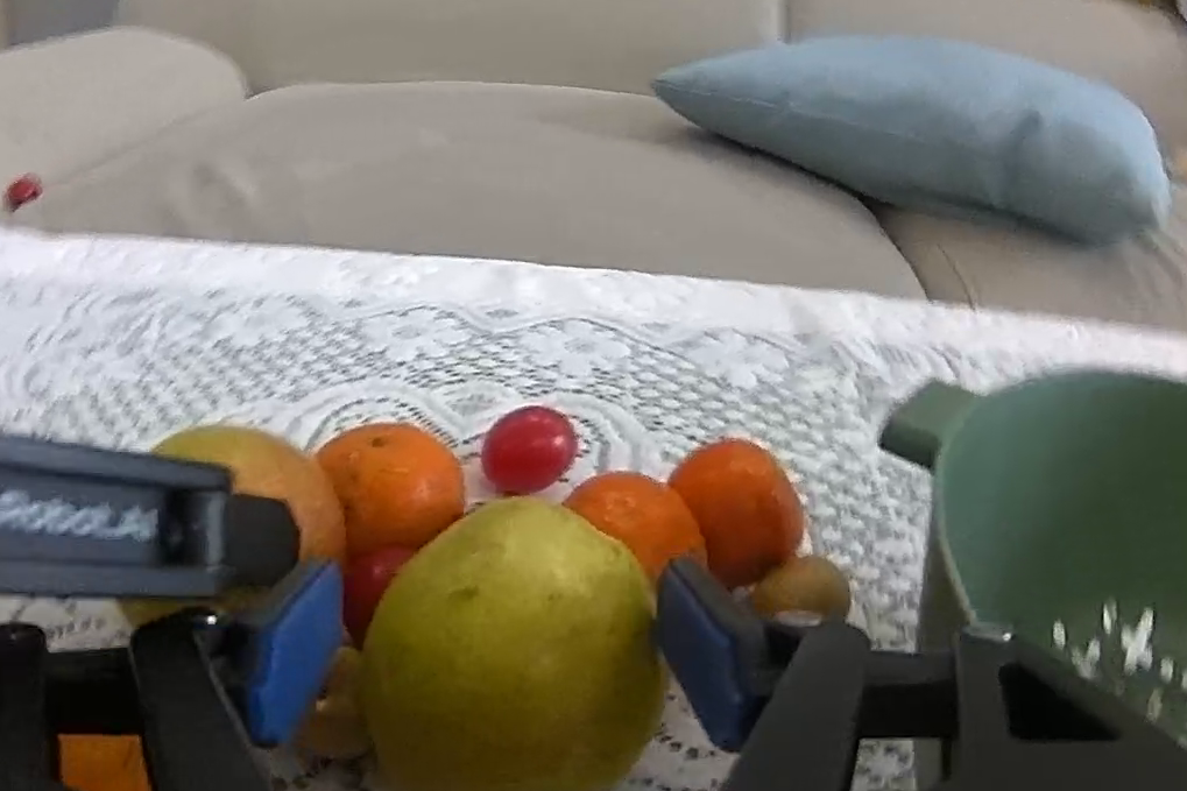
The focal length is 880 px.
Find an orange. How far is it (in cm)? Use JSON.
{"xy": [748, 513], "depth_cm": 23.6}
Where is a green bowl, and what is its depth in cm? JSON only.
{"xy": [1097, 502], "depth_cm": 20.6}
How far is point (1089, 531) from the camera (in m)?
0.208
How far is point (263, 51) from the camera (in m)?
1.186
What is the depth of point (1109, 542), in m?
0.210
